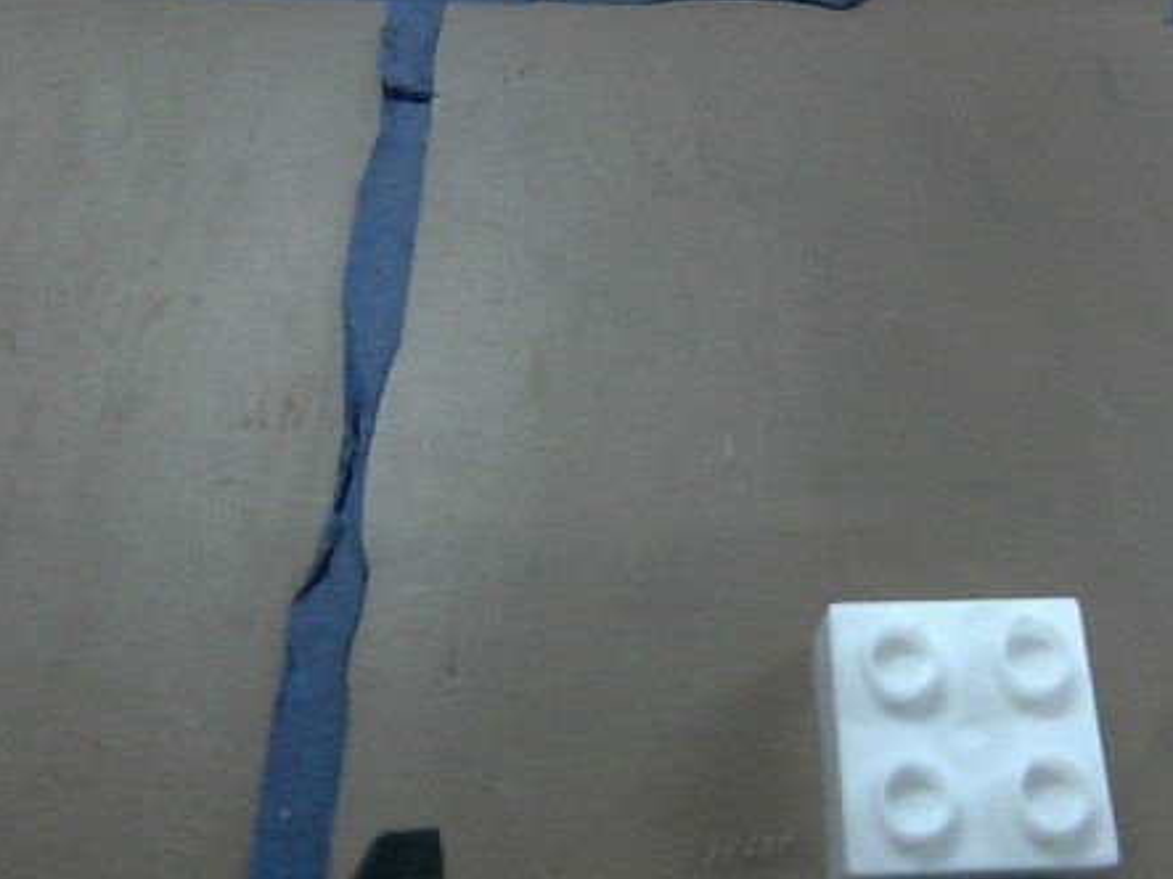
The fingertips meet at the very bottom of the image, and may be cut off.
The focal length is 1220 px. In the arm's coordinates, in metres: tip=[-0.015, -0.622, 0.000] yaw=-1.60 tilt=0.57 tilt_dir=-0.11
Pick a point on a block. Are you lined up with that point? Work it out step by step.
Block: at (962, 740)
Where the gripper would land: (813, 865)
Offset right in the image: about 0.015 m
Offset up in the image: about 0.010 m
Image right, in the arm's axes = (cos(yaw), sin(yaw)) = (cos(-1.60), sin(-1.60)) = (-0.029, -1.000)
Image up, in the arm's axes = (-sin(yaw), cos(yaw)) = (1.000, -0.029)
Move = offset right * image right + offset up * image up = 0.015 * (-0.029, -1.000) + 0.010 * (1.000, -0.029) = (0.010, -0.015) m
Target = tip + move = (-0.015, -0.622) + (0.010, -0.015) = (-0.005, -0.637) m
Distance to move = sqrt(0.010^2 + (-0.015)^2) = 0.018 m
Lined up (within 0.02 m)? 0.018 < 0.02, so yes
